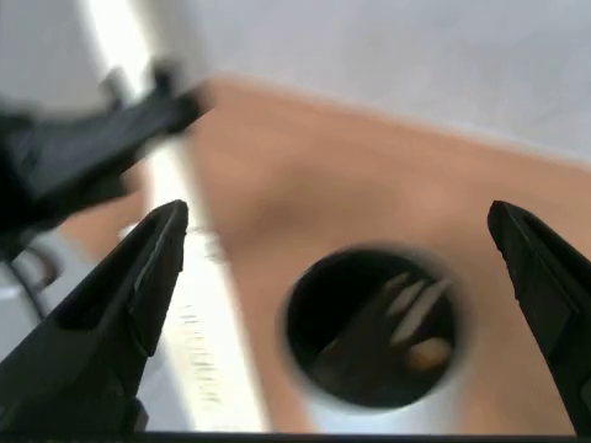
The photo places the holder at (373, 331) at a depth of 303 mm.
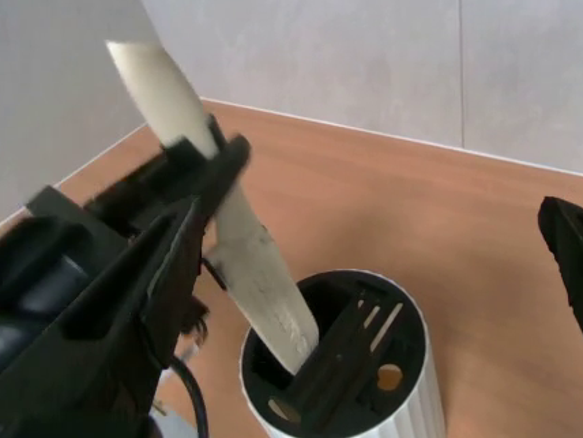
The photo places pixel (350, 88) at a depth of 850 mm.
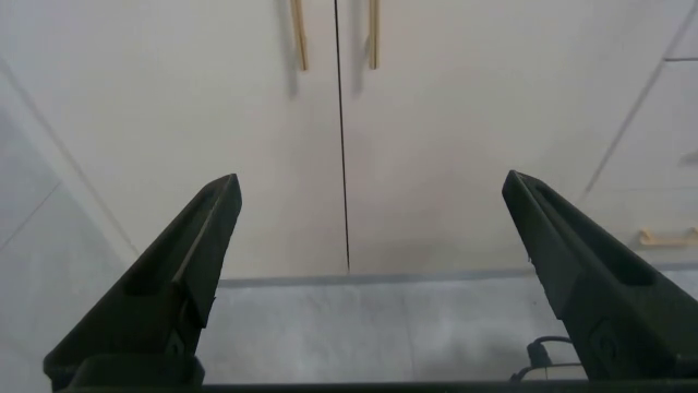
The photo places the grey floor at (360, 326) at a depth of 813 mm.
